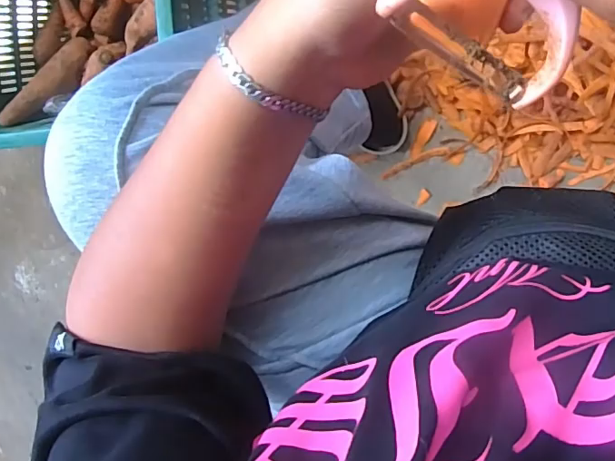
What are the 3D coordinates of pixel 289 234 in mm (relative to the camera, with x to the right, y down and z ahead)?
(-12, 3, 378)

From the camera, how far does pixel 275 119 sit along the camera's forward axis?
0.722 feet

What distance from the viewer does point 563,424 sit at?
0.191m

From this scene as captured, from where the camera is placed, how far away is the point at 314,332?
37.8 cm

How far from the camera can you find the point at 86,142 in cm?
33.0

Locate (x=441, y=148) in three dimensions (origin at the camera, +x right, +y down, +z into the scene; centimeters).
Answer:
(17.8, -10.8, 71.9)

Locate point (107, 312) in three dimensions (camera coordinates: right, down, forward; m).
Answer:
(-0.107, 0.046, 0.282)

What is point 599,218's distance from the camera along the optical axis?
309 millimetres

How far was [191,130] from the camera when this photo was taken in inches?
8.93

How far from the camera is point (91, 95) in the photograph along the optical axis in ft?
1.144

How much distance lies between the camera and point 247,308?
364 mm

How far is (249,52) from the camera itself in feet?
0.659
